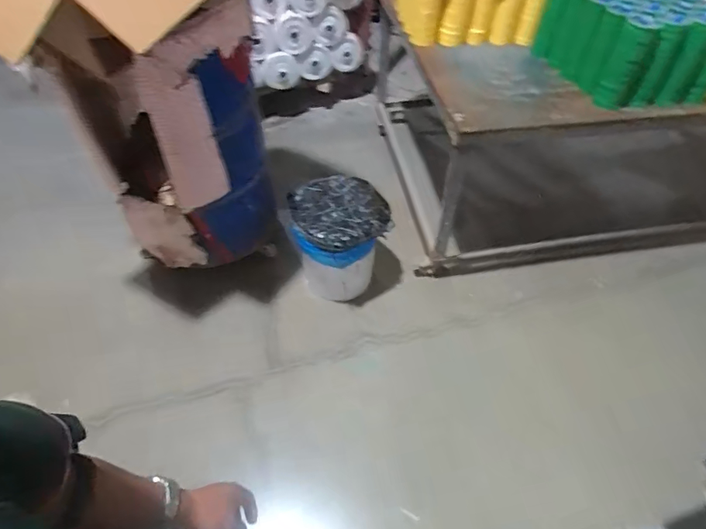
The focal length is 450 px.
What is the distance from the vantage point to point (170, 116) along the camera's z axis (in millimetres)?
1253

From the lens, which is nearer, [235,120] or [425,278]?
[235,120]

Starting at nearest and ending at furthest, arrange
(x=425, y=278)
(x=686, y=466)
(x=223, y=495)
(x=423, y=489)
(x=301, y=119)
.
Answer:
(x=223, y=495) < (x=686, y=466) < (x=423, y=489) < (x=425, y=278) < (x=301, y=119)

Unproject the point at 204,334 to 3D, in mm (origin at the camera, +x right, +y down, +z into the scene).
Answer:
(-566, 270, 1742)

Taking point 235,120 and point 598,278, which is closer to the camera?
point 235,120

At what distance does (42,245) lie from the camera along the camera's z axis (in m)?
1.907

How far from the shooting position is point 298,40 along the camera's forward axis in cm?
230.1

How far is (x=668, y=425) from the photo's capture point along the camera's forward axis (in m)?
0.932

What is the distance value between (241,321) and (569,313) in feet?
4.163

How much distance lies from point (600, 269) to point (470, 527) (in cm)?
122.1

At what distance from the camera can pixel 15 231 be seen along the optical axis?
6.405 feet

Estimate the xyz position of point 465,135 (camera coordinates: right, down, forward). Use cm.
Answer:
(33.9, -39.0, 136.3)

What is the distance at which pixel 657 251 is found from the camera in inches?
76.80

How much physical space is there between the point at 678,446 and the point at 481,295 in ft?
3.012

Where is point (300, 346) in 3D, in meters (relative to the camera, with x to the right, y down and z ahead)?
(-0.194, 0.303, 1.672)

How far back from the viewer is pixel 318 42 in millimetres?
2339

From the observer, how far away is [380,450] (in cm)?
137.3

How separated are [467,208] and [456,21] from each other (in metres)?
0.903

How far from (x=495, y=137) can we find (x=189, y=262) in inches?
44.92

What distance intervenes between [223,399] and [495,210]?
156.0 centimetres

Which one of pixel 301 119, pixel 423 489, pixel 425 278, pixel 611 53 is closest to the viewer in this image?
pixel 423 489

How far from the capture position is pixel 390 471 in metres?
1.337

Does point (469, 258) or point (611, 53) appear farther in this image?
point (469, 258)
